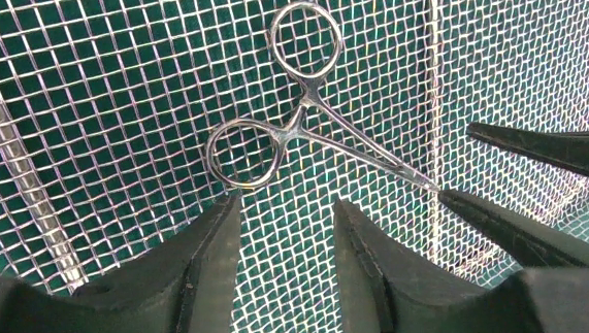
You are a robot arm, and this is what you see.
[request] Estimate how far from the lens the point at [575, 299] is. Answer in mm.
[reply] 33 millimetres
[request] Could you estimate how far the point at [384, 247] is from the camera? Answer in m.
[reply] 0.096 metres
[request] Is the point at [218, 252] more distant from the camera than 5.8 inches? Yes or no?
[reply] no
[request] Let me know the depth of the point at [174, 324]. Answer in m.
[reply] 0.068 metres
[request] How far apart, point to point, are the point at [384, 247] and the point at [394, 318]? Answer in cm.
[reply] 3.6 centimetres
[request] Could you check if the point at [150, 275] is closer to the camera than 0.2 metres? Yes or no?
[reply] yes
